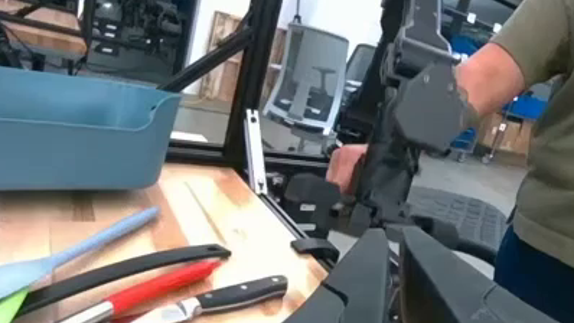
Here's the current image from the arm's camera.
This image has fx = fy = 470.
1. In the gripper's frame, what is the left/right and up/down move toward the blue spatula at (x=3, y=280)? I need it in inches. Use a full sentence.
The in-plane displacement between the gripper axis and the blue spatula amounts to 10.0 inches to the left and 5.0 inches down.
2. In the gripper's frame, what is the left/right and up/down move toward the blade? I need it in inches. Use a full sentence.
The in-plane displacement between the gripper axis and the blade amounts to 6.3 inches to the left and 7.4 inches down.
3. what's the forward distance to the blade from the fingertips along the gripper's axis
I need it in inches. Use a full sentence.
Along the tool axis, the blade sits beyond the tool tip by 8.8 inches.
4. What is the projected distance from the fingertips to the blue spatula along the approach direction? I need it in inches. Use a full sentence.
In the pointing direction, the distance still to close between the jaws and the blue spatula is 7.0 inches.
